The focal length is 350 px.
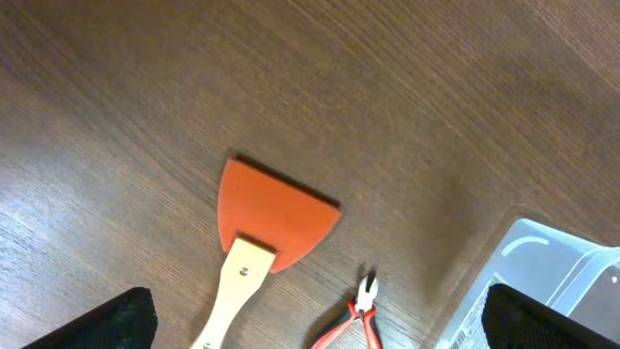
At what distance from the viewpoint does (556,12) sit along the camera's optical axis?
25.2 cm

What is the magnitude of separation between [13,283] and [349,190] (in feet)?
0.979

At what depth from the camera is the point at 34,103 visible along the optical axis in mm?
276

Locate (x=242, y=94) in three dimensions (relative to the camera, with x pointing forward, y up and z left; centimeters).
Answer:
(27.0, 6.1, 5.1)

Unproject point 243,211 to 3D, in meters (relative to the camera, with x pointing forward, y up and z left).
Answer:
(0.277, -0.029, 0.052)

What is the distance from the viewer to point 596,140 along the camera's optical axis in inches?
10.48

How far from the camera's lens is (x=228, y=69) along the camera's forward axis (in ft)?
0.876

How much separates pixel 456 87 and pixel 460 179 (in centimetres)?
7.2

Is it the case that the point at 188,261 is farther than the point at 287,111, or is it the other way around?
the point at 188,261

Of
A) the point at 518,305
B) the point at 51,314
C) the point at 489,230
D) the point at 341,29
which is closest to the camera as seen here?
the point at 518,305

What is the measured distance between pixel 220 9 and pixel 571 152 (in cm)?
29.4

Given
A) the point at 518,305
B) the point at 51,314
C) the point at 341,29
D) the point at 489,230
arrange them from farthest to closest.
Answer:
the point at 51,314 > the point at 489,230 > the point at 341,29 > the point at 518,305

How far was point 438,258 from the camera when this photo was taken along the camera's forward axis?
286 mm

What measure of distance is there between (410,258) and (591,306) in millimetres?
168

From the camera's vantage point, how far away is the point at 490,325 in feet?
0.296

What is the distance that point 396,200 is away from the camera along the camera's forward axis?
0.279 m

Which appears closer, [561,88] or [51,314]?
[561,88]

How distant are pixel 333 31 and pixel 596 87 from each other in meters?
0.208

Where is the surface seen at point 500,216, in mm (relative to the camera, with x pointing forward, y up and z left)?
(279, -35, -157)

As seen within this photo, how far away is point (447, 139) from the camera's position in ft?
0.885

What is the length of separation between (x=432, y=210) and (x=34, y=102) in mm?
324

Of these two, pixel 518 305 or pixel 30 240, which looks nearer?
pixel 518 305

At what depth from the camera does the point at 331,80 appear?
10.46 inches
